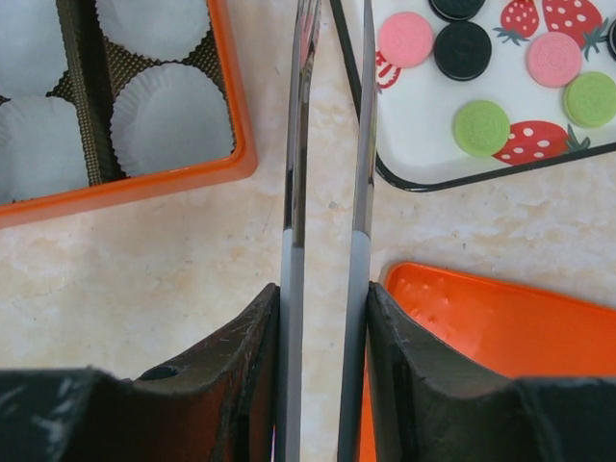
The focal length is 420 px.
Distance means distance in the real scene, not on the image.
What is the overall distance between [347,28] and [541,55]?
0.521ft

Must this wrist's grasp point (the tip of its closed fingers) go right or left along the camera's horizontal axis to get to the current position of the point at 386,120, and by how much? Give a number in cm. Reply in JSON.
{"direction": "right", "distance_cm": 5.7}

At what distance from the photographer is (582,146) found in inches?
12.48

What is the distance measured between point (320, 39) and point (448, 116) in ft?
0.402

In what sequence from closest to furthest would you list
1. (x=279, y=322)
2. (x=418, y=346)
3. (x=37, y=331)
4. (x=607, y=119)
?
(x=418, y=346)
(x=279, y=322)
(x=607, y=119)
(x=37, y=331)

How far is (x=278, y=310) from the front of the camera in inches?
4.92

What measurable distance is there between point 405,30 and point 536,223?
0.191m

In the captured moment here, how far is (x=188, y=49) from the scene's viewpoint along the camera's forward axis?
34.2 centimetres

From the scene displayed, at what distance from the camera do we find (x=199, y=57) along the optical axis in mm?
339

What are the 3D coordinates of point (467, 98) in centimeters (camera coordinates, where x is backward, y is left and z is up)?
(-33.1, -13.0, 10.8)

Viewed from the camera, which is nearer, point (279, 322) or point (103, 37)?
point (279, 322)

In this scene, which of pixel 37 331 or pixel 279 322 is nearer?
pixel 279 322

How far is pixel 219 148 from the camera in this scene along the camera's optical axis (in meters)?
0.340

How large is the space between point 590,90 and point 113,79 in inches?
14.99

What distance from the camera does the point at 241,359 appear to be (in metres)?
0.083

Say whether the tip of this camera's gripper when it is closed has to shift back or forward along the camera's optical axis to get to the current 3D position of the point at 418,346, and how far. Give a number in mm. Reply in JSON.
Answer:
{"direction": "back", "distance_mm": 61}

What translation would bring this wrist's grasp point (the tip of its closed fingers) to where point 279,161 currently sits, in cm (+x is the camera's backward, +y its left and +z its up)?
(-19.1, 2.9, 7.8)

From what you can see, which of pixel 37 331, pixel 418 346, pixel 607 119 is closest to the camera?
pixel 418 346

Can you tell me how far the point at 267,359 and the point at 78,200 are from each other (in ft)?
0.817

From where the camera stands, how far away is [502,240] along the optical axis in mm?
328

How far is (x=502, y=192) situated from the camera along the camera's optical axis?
32.9 cm

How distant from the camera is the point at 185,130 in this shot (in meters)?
0.339

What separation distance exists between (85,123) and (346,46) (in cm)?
20.6

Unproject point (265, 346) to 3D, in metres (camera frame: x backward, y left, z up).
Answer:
(-0.094, 0.009, -0.026)

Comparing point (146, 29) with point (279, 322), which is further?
point (146, 29)

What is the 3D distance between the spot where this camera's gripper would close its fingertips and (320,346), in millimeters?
196

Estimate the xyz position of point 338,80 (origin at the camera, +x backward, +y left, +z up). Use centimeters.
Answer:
(-34.0, -2.5, 12.3)
